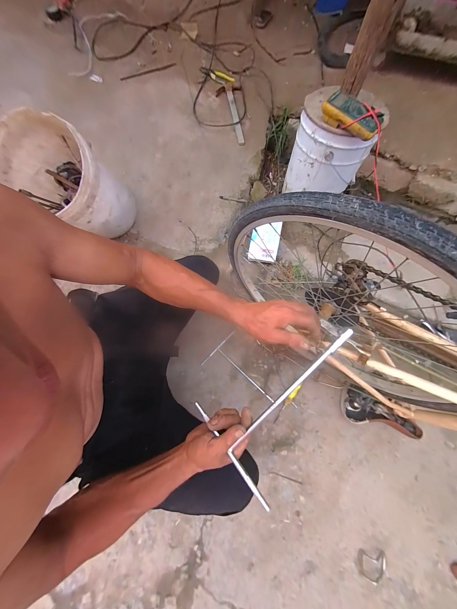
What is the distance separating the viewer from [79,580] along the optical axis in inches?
24.13

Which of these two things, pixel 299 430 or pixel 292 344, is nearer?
pixel 292 344

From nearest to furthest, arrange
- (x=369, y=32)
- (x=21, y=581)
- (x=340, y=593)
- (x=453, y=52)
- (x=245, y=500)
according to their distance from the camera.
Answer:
1. (x=21, y=581)
2. (x=245, y=500)
3. (x=369, y=32)
4. (x=340, y=593)
5. (x=453, y=52)

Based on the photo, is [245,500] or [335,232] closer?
[245,500]

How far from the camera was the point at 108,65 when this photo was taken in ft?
3.814

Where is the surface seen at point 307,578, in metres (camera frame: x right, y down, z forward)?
(0.241, 0.836, 0.640)

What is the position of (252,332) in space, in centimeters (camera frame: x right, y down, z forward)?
(4.2, 4.9, 36.4)

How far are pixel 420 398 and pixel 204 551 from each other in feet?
2.502

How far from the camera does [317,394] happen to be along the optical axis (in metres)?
0.805

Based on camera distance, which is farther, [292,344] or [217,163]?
[217,163]

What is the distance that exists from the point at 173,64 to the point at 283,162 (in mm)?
817

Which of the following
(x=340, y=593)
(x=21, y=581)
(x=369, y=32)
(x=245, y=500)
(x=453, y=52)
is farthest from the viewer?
(x=453, y=52)

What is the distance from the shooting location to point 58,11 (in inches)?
48.90

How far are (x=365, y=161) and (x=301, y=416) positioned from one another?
1.238m

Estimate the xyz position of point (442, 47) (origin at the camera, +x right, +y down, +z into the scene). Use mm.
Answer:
(1021, -1224, 999)

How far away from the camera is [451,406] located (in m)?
0.408

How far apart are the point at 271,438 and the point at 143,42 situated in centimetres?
211.3

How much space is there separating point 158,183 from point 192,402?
99.5cm

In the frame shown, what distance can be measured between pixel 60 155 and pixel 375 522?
167.1 cm

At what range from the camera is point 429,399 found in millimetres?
446

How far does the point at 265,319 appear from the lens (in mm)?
355

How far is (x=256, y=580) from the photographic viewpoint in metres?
0.631

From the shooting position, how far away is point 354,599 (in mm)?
631
